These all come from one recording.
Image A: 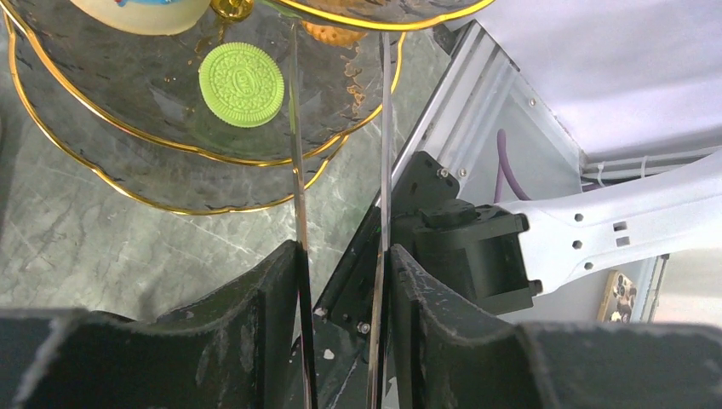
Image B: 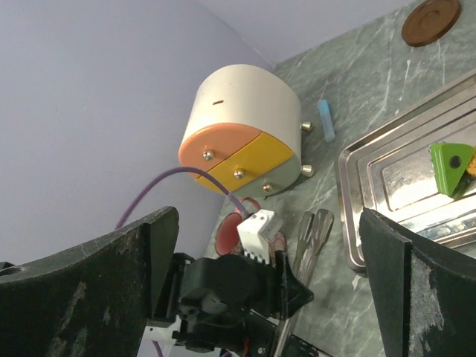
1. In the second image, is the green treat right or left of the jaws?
right
